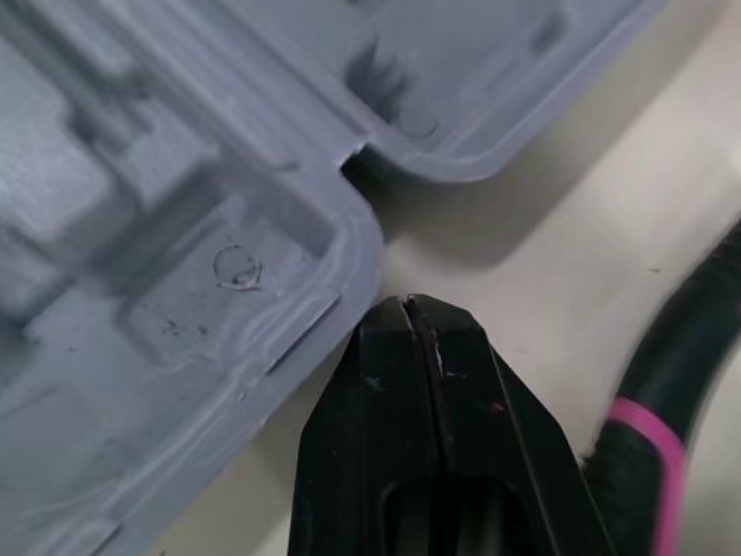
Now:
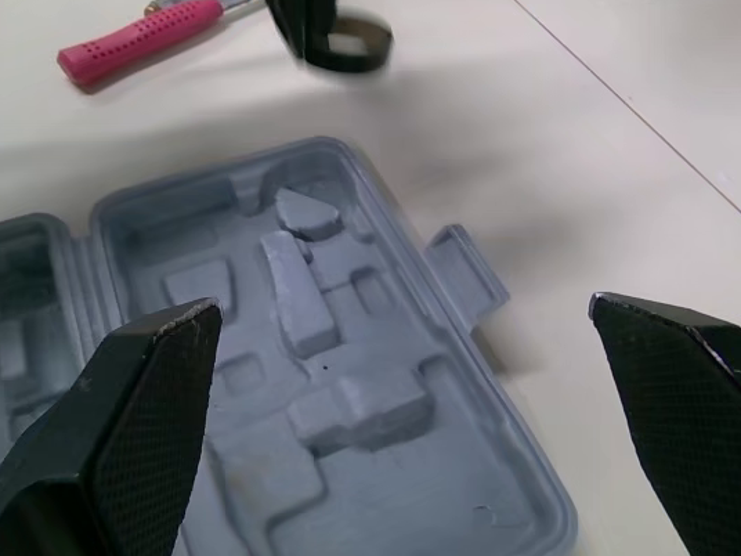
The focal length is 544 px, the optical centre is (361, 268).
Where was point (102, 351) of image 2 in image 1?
on the gripper
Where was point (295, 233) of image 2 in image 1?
out of view
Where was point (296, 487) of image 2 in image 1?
out of view
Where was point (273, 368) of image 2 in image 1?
out of view
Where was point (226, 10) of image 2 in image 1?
out of view
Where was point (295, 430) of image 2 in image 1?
out of view
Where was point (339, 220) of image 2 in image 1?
out of view
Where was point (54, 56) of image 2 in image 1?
out of view
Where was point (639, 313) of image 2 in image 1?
on the gripper
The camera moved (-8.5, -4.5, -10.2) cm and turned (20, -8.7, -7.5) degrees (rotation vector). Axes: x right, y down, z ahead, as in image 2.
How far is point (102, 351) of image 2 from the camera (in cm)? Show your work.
In image 1: it moves with the camera, so can't triangulate
Depth by eye ≈ 7.2 cm
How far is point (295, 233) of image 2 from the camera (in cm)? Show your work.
In image 1: out of view, so can't triangulate
Depth by eye ≈ 24.0 cm
